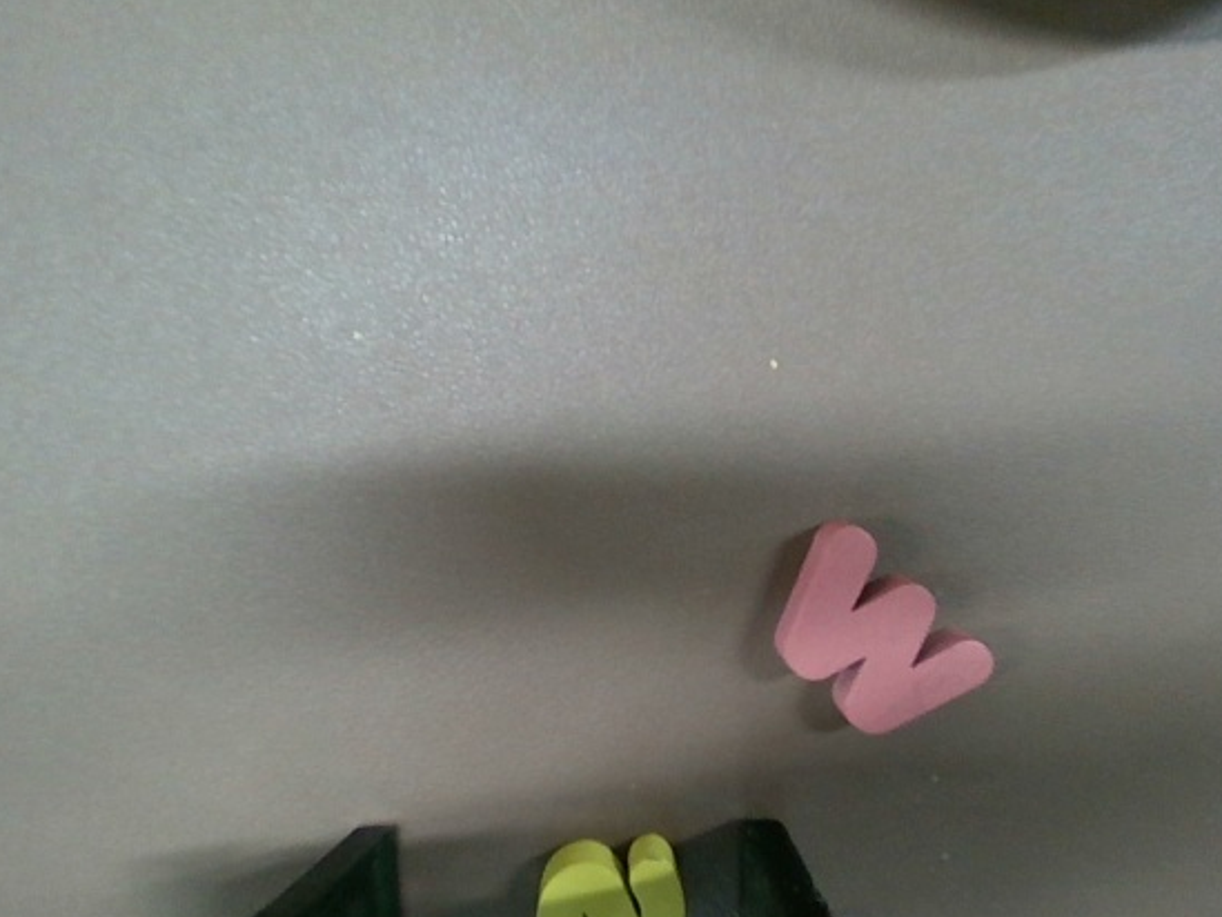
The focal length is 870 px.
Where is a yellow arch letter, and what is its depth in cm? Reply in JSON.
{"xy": [586, 906], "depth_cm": 14.4}
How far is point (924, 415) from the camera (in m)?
0.143
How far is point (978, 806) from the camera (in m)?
0.154
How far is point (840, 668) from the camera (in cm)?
14.2
